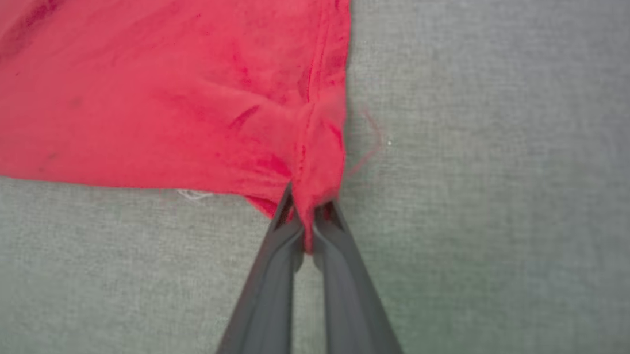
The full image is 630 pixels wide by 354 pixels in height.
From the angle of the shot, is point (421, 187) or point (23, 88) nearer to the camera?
point (421, 187)

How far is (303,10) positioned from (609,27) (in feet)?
0.490

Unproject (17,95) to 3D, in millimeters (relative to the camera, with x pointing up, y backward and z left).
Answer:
(53, -168, 195)

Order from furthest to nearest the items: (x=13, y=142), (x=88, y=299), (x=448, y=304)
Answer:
(x=13, y=142), (x=88, y=299), (x=448, y=304)

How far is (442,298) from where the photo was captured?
0.109 meters

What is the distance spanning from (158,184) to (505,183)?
15.7 cm

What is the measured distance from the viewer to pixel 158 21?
165 mm

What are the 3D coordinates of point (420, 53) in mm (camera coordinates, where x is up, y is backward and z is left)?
(61, -137, -51)

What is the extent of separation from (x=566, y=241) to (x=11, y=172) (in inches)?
11.17

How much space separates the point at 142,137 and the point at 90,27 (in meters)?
0.102

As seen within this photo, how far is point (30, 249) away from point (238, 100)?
0.142m

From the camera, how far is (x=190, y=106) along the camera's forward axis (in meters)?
0.141

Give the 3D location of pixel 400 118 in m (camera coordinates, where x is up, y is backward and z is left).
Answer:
(0.027, -0.129, -0.039)

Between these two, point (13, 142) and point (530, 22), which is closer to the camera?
point (530, 22)

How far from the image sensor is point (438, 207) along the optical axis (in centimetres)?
11.7

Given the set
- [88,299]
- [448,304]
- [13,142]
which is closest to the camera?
[448,304]

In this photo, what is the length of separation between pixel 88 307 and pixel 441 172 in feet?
0.579

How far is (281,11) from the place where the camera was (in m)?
0.152

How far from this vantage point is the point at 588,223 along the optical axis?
0.108 metres

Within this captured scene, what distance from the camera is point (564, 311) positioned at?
0.102 meters

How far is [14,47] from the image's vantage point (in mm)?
181

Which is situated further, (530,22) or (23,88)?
(23,88)

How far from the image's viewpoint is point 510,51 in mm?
132
